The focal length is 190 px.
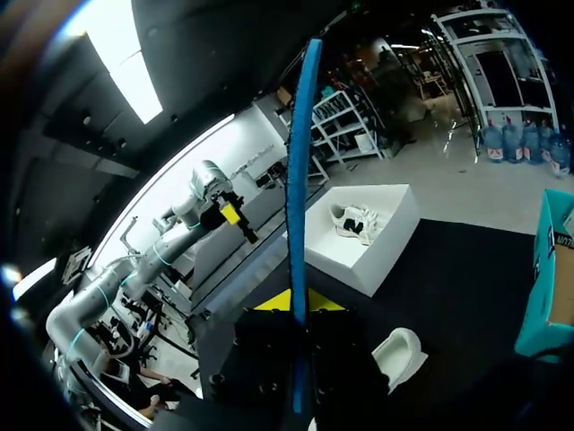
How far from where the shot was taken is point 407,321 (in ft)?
1.074

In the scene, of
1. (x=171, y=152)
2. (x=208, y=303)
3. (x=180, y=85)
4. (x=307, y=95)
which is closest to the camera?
(x=307, y=95)

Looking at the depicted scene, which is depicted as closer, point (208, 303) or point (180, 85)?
point (208, 303)

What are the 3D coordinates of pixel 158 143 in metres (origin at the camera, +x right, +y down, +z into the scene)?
(-3.470, -1.898, 3.345)

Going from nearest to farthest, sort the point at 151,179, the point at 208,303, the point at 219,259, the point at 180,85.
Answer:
the point at 208,303, the point at 219,259, the point at 180,85, the point at 151,179

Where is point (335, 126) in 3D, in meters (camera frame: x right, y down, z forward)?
(0.784, -2.098, 3.757)

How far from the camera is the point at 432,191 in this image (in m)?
1.645

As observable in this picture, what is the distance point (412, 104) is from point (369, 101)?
2.072 metres

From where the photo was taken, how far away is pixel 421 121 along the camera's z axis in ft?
10.950

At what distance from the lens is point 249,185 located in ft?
13.043

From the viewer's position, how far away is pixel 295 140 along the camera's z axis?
67mm

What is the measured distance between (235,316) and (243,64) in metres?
4.727

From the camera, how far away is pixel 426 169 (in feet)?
6.535

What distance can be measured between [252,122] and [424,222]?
496.4 centimetres

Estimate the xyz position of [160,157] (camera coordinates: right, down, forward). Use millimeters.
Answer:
(-3401, -1536, 3451)

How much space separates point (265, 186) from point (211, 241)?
6.431ft

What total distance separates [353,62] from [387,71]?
93.41 inches

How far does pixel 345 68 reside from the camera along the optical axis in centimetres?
223.4

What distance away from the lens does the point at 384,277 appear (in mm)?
453

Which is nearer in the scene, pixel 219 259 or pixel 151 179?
pixel 219 259

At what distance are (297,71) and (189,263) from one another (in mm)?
5246

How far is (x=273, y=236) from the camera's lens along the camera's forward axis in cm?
117.2

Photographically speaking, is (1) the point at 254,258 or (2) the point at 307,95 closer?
(2) the point at 307,95
